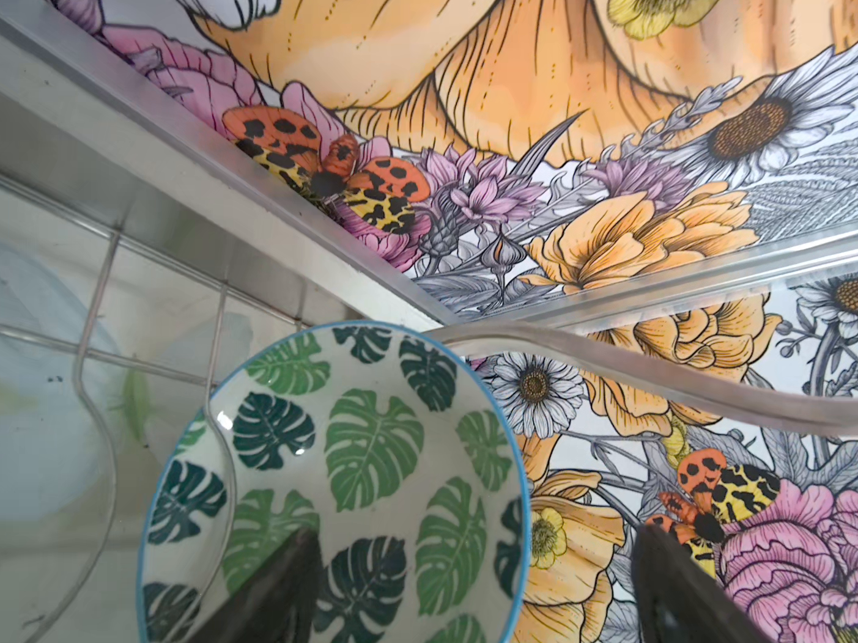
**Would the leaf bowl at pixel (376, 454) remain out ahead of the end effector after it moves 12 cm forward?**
No

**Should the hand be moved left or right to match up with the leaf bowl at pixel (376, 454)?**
Left

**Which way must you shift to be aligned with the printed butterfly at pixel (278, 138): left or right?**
Left

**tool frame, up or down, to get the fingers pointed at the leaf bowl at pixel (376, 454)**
Down

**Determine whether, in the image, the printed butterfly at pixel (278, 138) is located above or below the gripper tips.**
Above

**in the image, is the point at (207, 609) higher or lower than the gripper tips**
Lower

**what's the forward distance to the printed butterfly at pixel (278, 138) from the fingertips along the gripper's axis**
219 mm

